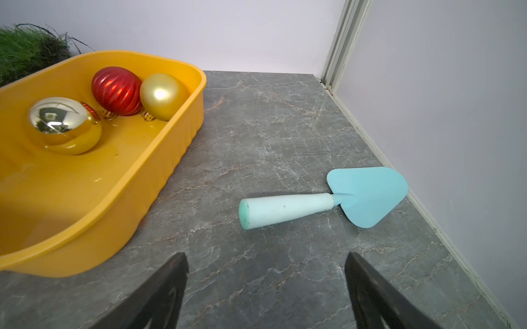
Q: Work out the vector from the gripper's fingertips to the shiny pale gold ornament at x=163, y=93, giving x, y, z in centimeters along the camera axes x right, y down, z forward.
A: (-13.0, -13.0, 14.0)
